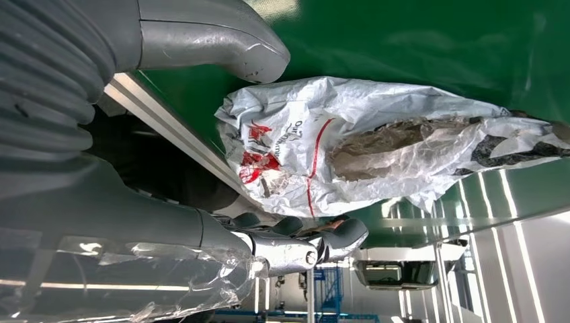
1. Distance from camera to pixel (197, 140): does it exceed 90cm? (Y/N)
N
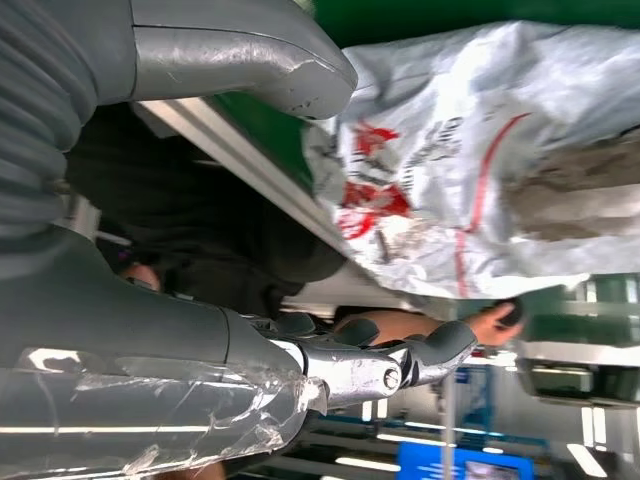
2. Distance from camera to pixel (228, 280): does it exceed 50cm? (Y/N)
Y
